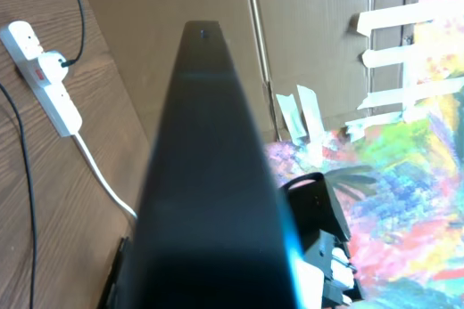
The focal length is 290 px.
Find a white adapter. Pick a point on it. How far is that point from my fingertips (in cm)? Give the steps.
Where the fingertips would meet: at (202, 251), depth ≈ 9.5 cm
White adapter: at (38, 64), depth ≈ 46.3 cm
Ahead = object depth - fingertip depth = 46.3 - 9.5 = 36.8 cm
Right of the fingertips ≈ -26.6 cm
Down from the fingertips ≈ -17.0 cm
Total distance = sqrt(ahead^2 + right^2 + down^2) = sqrt(36.8^2 + (-26.6)^2 + (-17.0)^2) = 48.5 cm
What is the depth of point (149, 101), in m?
0.95
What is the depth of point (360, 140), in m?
1.02
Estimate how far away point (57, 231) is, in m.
0.49
